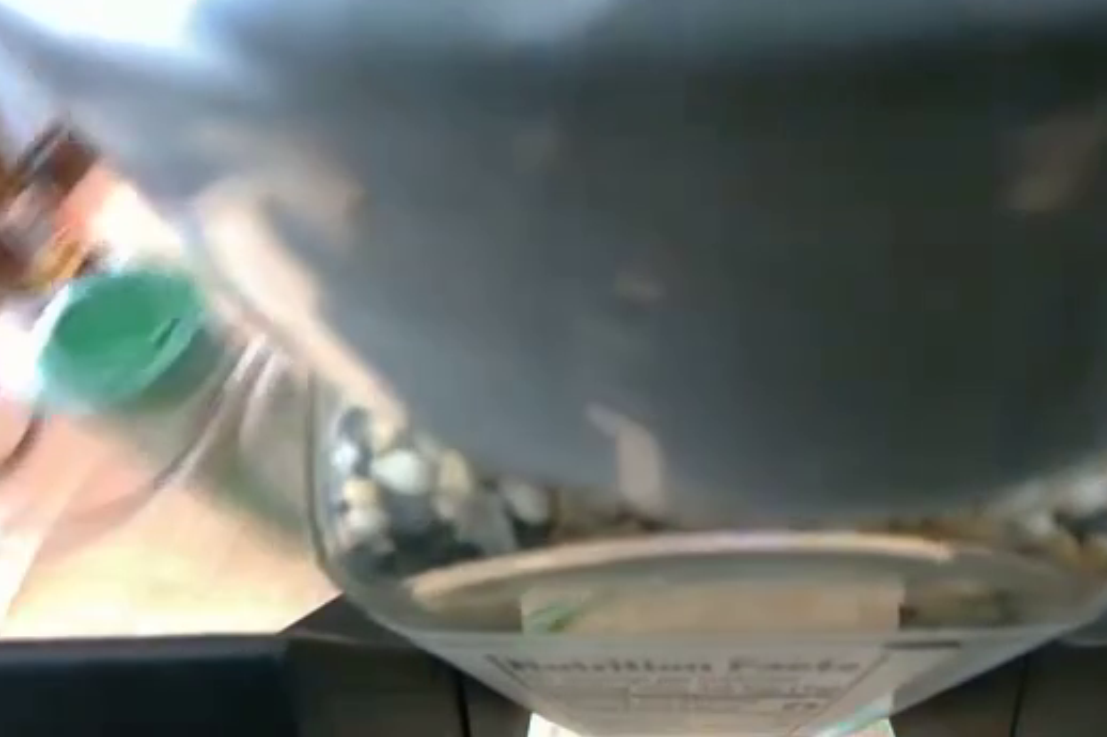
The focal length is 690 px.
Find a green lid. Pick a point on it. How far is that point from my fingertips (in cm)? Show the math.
Where the fingertips would meet: at (685, 482), depth ≈ 11.0 cm
Green lid: at (129, 353), depth ≈ 16.4 cm
Ahead = object depth − fingertip depth = 16.4 − 11.0 = 5.4 cm
Right of the fingertips ≈ -12.7 cm
Down from the fingertips ≈ -2.1 cm
Straight-line distance = √(ahead² + right² + down²) = √(5.4² + (-12.7)² + (-2.1)²) = 14.0 cm
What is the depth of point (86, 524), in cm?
26.1
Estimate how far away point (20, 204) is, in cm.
27.8
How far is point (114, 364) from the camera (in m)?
0.16
